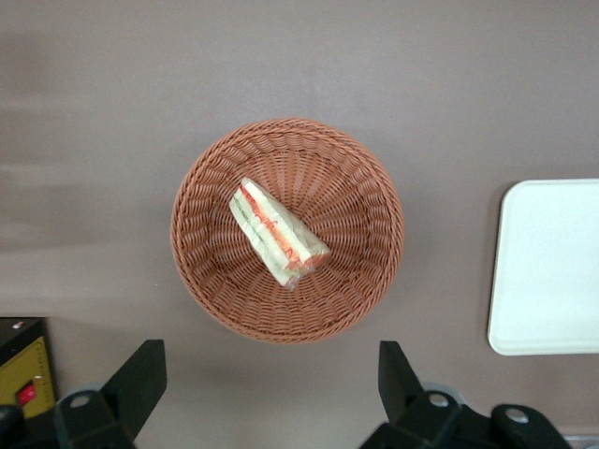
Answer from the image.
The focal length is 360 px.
If the basket at x=364, y=282 and the sandwich were each laid flat in a case, which would need the shorter case, the sandwich or the basket at x=364, y=282?
Answer:
the sandwich
When grasped by the same hand, would the sandwich stick out further from the fingers than the basket at x=364, y=282?
Answer:
no
